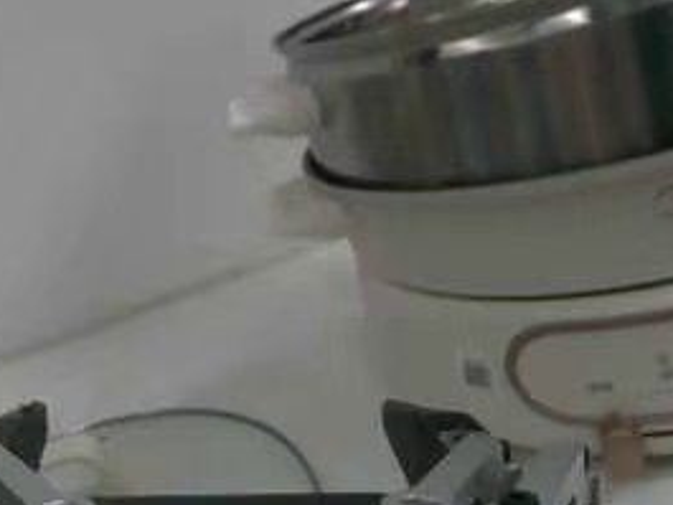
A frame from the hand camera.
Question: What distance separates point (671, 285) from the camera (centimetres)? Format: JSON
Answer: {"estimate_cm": 38}

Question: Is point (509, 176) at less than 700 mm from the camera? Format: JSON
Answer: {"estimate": true}

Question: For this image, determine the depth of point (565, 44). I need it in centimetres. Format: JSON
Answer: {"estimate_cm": 34}

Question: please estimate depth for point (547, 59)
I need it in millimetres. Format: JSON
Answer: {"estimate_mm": 339}

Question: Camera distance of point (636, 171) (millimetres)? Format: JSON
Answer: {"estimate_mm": 347}

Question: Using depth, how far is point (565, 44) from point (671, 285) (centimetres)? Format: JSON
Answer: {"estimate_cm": 11}

